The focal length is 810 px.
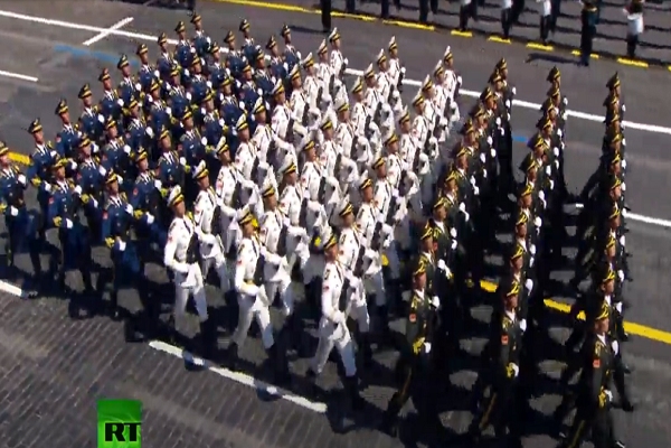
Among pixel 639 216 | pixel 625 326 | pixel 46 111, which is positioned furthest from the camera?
pixel 46 111

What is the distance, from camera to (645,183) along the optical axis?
1686cm

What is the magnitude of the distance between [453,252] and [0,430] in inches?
288

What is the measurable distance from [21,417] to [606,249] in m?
8.96

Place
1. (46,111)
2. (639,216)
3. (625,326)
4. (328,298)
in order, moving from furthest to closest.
(46,111)
(639,216)
(625,326)
(328,298)

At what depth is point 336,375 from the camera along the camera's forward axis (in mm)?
12609

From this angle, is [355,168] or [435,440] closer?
[435,440]

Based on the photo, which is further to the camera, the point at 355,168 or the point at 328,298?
the point at 355,168

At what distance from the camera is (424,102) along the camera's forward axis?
50.0ft

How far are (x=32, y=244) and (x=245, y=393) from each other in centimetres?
497

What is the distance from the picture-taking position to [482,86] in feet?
68.0

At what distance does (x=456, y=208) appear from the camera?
42.0ft

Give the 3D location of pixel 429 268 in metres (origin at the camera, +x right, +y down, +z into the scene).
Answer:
(1.32, 0.62, 11.36)

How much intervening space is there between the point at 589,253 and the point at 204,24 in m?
15.1

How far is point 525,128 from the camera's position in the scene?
18891 mm

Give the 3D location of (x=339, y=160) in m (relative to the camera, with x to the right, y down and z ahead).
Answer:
(0.07, -1.15, 14.77)

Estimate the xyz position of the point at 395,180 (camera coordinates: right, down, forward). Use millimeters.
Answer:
(1019, -733, 13820)

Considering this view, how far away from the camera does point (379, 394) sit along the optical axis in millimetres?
12219

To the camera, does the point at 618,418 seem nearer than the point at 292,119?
Yes

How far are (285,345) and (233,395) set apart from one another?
1.22 m

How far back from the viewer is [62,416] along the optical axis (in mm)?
12266

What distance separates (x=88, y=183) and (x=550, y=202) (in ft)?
26.8

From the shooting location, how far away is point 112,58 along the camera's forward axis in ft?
74.9
